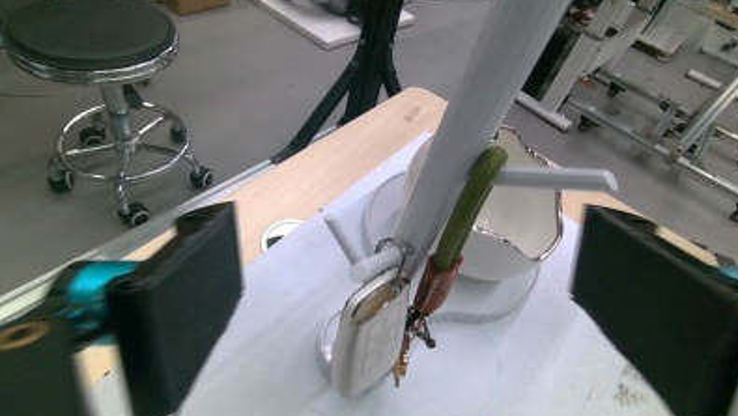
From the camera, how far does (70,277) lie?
0.068m

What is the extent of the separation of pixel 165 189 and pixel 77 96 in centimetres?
52.1

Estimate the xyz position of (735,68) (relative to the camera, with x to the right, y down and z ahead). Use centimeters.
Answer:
(270.5, -103.7, 298.4)

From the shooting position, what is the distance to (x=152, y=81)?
1.447 metres

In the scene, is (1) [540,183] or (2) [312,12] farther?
(2) [312,12]

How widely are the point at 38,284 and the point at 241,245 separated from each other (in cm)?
81.1

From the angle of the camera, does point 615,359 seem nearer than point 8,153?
Yes

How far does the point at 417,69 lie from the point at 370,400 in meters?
1.913

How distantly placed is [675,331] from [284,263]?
0.290 metres

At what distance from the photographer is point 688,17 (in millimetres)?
3477

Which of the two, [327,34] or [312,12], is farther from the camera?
[312,12]

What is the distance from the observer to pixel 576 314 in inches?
14.26

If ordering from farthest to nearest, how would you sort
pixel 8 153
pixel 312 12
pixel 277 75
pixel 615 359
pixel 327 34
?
pixel 312 12 > pixel 327 34 > pixel 277 75 > pixel 8 153 > pixel 615 359

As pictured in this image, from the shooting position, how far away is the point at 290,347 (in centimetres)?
28.8

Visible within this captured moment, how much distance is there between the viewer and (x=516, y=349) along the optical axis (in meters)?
0.326

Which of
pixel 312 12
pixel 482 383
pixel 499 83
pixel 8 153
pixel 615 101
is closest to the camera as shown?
pixel 499 83

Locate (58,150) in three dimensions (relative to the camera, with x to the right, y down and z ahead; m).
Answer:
(-0.762, -0.143, 0.982)

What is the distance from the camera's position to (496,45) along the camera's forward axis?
0.118 metres

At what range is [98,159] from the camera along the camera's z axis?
112.6 centimetres

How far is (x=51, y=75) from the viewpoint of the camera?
0.751 meters

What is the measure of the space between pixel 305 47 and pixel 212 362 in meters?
1.795

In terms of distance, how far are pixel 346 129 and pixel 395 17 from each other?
83.8cm

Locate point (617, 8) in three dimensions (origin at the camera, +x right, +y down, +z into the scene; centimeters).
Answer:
(94.9, -76.4, 153.3)
